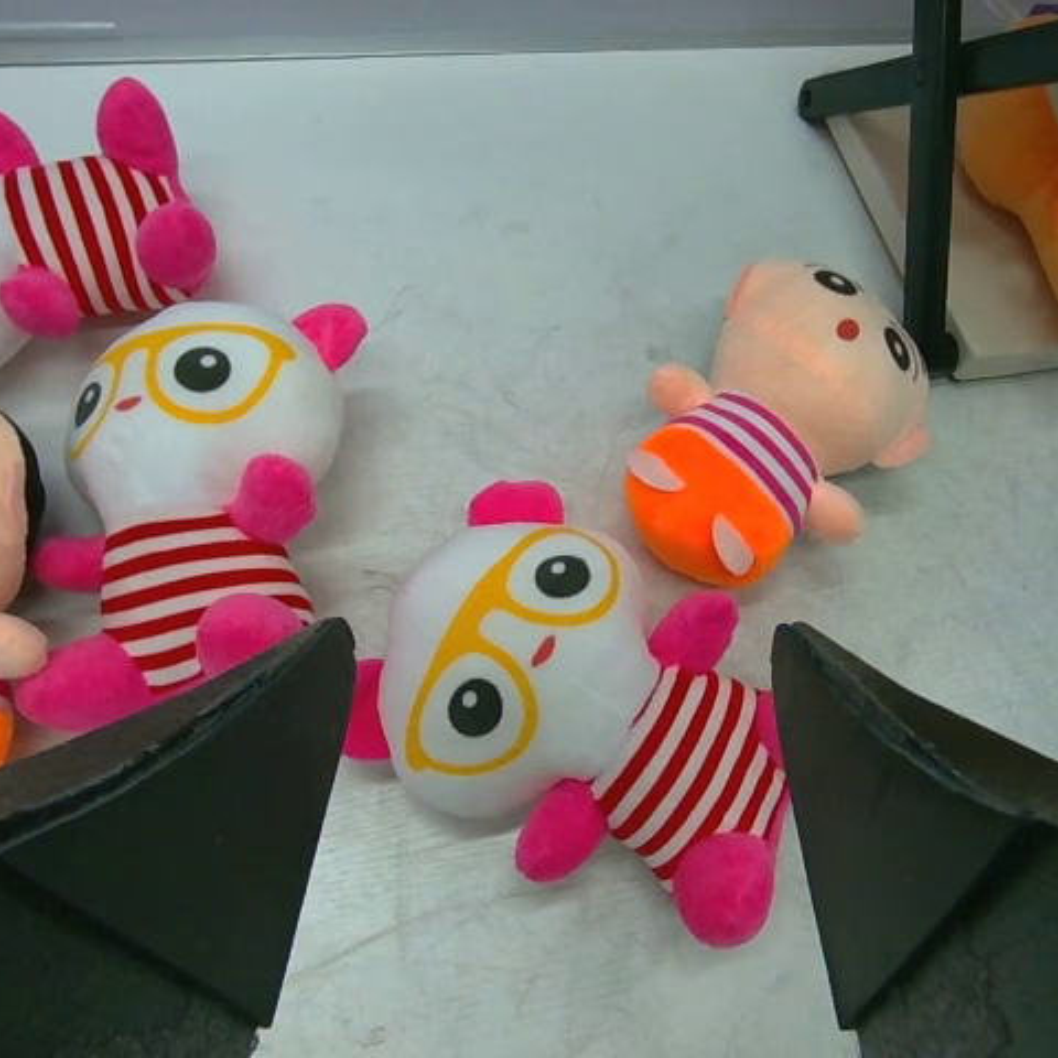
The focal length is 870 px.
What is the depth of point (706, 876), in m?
0.318
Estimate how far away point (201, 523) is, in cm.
33.6
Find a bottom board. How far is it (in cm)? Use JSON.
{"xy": [1008, 325], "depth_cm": 50.0}
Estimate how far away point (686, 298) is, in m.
0.510
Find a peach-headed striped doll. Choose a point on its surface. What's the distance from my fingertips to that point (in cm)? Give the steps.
Where the fingertips would meet: at (565, 638), depth ≈ 14.9 cm
Peach-headed striped doll: at (816, 391), depth ≈ 38.8 cm
Ahead = object depth - fingertip depth = 38.8 - 14.9 = 23.9 cm
Right of the fingertips ≈ 10.4 cm
Down from the fingertips ≈ -8.3 cm
Total distance = √(ahead² + right² + down²) = √(23.9² + 10.4² + (-8.3)²) = 27.4 cm
